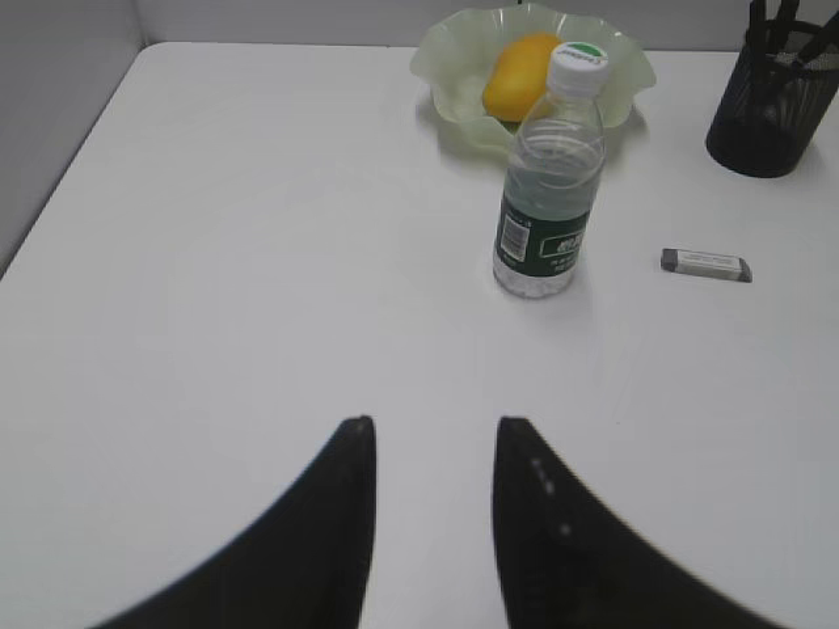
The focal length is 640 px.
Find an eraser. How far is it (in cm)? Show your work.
Position in the image: (677, 261)
Edges: (661, 258), (751, 270)
Size in pixels = sqrt((751 - 661)^2 + (270 - 258)^2) = 91 px
True size ≈ 6.3 cm
Distance = focal length * true size / size in pixels = 640 * 6.3 / 91 = 44.3 cm
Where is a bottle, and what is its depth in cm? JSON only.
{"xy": [557, 156], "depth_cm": 37.5}
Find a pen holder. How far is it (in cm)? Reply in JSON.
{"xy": [776, 101], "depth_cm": 49.9}
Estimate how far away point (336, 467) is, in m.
0.10
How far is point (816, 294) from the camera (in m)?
0.46
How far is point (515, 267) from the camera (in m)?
0.44
